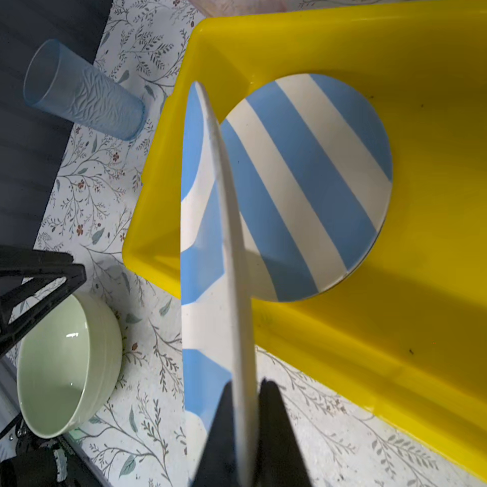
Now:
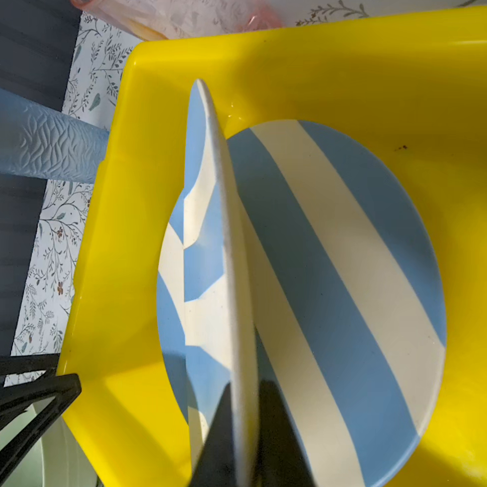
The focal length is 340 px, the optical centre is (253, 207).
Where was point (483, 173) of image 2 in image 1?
[415, 110]
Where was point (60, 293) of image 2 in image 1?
[79, 233]
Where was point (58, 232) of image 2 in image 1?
[79, 184]
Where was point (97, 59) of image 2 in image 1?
[127, 43]
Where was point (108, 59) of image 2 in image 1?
[139, 43]
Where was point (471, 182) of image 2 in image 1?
[408, 115]
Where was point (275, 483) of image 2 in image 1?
on the gripper
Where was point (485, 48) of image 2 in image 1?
[410, 20]
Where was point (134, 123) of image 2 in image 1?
[194, 72]
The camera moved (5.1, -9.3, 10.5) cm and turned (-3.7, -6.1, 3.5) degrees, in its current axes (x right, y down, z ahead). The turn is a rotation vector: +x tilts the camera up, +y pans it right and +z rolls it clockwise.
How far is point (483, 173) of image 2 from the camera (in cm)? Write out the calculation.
Same point in image 1: (415, 110)
Lens distortion: small, but non-square pixels can throw off triangulation
Estimated depth ≈ 17.4 cm
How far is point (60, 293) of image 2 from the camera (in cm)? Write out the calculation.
Same point in image 1: (79, 233)
Lens distortion: small, but non-square pixels can throw off triangulation
Estimated depth ≈ 47.4 cm
